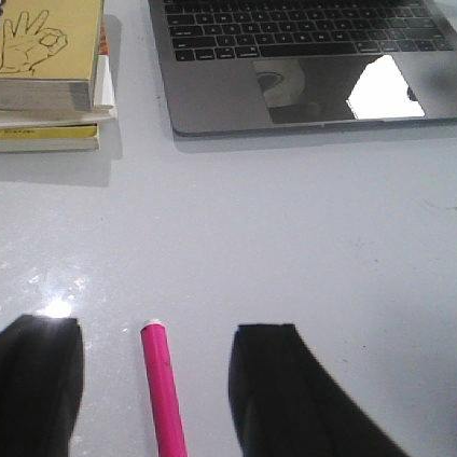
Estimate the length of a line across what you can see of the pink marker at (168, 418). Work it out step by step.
True span ≈ 1.5 cm
Edges: (154, 421), (181, 417)
Span in pixels = √((181 − 154)² + (421 − 417)²) = 27 px
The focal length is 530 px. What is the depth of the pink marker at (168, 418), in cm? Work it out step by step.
Depth = focal length × true span ÷ span in pixels = 530 × 1.5 ÷ 27 = 29.4 cm
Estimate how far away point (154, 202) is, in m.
0.399
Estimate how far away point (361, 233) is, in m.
0.391
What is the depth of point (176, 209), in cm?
39.6
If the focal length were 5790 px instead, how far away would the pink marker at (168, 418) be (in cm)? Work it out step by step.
Depth = focal length × true span ÷ span in pixels = 5790 × 1.5 ÷ 27 = 321.7 cm
